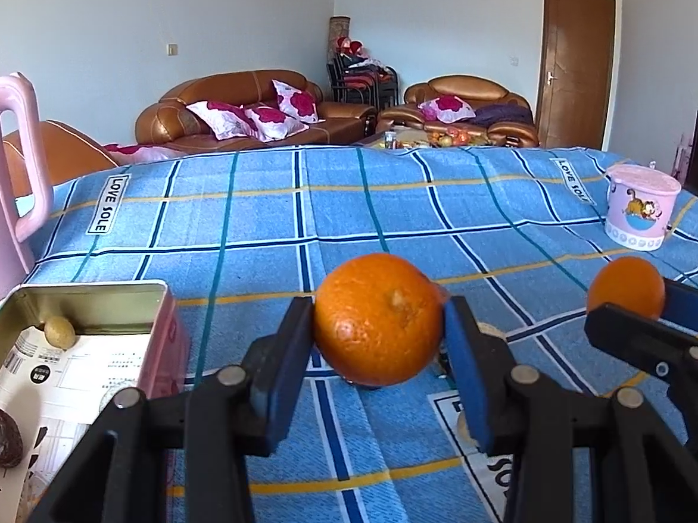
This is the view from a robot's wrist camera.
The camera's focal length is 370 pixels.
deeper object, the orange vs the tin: the tin
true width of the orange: 43 millimeters
